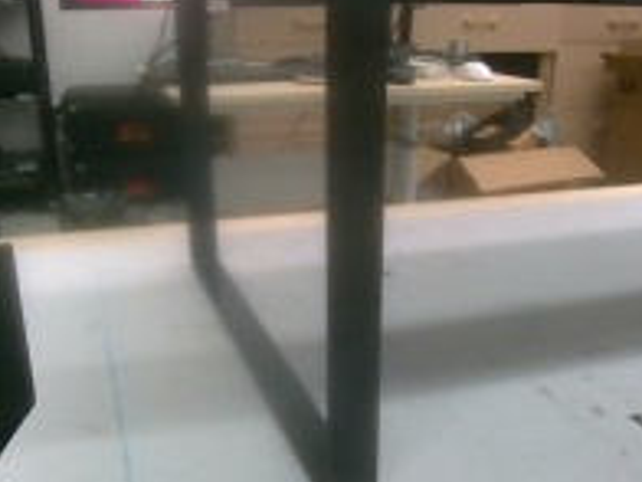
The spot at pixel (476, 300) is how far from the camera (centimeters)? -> 34.3 centimeters.
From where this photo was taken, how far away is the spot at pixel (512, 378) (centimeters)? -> 27.1 centimeters.
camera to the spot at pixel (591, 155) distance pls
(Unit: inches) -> 114.2 inches.
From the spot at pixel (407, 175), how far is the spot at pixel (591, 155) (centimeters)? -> 134.3 centimeters.
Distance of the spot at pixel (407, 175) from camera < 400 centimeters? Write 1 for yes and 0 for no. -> 1
